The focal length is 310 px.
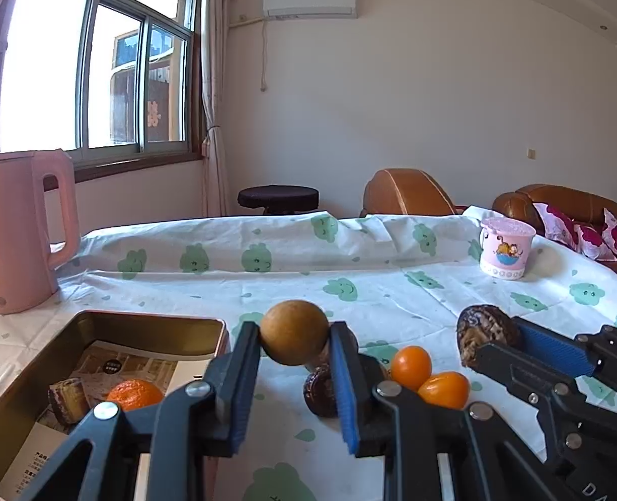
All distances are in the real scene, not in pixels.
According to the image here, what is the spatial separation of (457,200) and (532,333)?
267.9cm

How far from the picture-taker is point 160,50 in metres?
1.640

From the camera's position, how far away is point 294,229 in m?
0.481

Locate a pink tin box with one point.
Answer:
[26,391]

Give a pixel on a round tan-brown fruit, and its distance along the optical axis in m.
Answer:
[294, 332], 0.109 m

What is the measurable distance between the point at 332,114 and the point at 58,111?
2013 millimetres

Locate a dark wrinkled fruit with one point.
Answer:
(68, 399)

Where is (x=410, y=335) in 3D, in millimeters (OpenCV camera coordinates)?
(106, 87, 296)

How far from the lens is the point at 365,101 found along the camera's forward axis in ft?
7.555

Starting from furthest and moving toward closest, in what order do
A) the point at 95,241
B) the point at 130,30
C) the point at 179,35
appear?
the point at 179,35
the point at 130,30
the point at 95,241

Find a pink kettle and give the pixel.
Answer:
[18,231]

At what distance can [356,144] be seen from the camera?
7.959ft

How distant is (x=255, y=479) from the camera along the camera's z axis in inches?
5.71

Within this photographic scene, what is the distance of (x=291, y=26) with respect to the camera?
2143 millimetres

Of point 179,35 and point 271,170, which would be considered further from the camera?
point 271,170

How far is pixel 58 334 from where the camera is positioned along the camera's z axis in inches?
7.33

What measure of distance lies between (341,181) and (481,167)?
127.7cm

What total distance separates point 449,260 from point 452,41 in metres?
2.598

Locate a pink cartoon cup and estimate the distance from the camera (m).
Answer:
(507,248), 0.417 m

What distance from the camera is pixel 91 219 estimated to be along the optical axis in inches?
46.31

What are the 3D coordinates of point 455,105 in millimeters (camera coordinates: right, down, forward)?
(1269, -1234, 2203)

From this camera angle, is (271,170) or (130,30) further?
(271,170)
